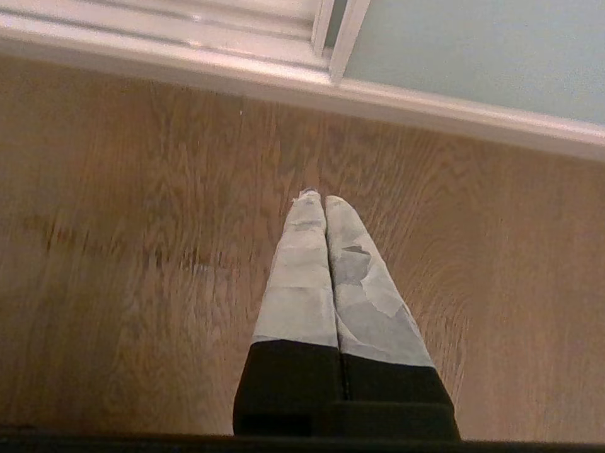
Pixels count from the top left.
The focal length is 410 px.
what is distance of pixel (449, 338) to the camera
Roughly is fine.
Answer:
Measured from the camera, pixel (449, 338) is 66 cm away.
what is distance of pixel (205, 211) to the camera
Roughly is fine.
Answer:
Measured from the camera, pixel (205, 211) is 64 cm away.
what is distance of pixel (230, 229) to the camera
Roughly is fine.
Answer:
Measured from the camera, pixel (230, 229) is 64 cm away.
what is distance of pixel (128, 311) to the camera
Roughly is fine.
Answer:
Measured from the camera, pixel (128, 311) is 61 cm away.
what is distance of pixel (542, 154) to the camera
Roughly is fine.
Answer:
Measured from the camera, pixel (542, 154) is 71 cm away.
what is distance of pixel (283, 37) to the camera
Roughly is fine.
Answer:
Measured from the camera, pixel (283, 37) is 60 cm away.
